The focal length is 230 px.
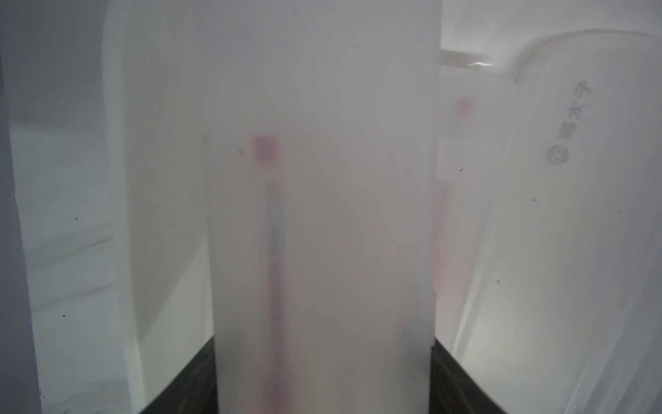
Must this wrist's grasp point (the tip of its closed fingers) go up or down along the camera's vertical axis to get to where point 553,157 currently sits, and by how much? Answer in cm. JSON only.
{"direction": "up", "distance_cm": 7.3}

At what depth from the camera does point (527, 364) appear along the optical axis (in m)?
0.142

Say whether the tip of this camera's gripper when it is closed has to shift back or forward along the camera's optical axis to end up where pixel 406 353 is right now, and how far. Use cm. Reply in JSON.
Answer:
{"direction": "back", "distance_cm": 3.2}

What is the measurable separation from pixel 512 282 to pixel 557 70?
10.5 centimetres

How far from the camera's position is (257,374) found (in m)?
0.062

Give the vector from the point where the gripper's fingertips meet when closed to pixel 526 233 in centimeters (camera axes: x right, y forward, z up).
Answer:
(11.0, 3.1, 3.5)

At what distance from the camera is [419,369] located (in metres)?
0.064

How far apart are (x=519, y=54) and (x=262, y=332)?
0.529ft

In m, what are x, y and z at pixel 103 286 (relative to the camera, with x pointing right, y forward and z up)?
(-0.174, 0.181, -0.061)

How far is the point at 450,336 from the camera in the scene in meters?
0.143

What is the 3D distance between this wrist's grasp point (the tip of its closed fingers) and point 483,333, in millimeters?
108

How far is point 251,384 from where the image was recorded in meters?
0.062

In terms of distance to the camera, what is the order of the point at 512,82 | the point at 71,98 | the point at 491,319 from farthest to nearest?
the point at 71,98 > the point at 491,319 > the point at 512,82

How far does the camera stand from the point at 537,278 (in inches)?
5.16

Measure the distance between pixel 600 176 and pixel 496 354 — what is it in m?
0.109

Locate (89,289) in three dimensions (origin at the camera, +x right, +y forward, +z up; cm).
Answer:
(-18.7, 18.2, -6.3)

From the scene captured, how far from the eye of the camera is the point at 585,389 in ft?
0.470

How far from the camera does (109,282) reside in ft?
0.591

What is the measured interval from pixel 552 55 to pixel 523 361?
16.0cm

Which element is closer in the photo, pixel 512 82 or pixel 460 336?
pixel 512 82

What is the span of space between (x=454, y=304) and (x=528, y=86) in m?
0.115

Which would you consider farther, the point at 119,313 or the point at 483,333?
the point at 119,313

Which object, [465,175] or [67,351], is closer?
[465,175]

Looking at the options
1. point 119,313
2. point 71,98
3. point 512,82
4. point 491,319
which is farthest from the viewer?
point 119,313

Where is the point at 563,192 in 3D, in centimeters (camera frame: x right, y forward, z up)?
(12.5, 12.1, 0.6)

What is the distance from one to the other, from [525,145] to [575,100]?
28 millimetres

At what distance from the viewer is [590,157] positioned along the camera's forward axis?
117mm
